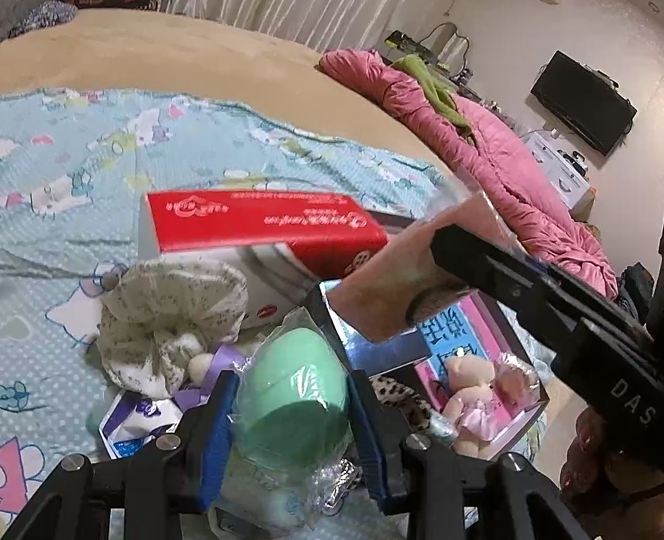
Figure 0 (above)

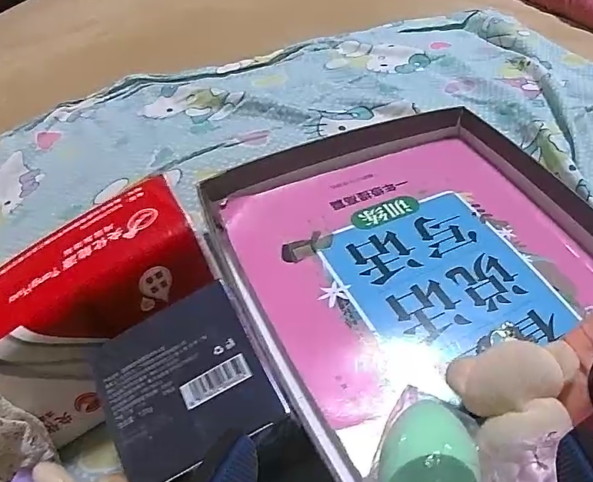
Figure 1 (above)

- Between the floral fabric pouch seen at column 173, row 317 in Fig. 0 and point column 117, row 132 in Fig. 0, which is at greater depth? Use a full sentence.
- Between the floral fabric pouch seen at column 173, row 317 in Fig. 0 and point column 117, row 132 in Fig. 0, the greater distance from the camera belongs to point column 117, row 132 in Fig. 0.
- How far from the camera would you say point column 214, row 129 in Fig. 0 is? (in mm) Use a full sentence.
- The camera depth at point column 214, row 129 in Fig. 0 is 429 millimetres.
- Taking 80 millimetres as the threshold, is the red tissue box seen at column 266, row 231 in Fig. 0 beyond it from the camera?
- Yes.
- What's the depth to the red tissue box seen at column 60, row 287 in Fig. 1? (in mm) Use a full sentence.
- The red tissue box seen at column 60, row 287 in Fig. 1 lies at roughly 202 millimetres from the camera.
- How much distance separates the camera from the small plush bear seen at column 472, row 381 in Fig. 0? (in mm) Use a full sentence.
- The camera is separated from the small plush bear seen at column 472, row 381 in Fig. 0 by 266 millimetres.
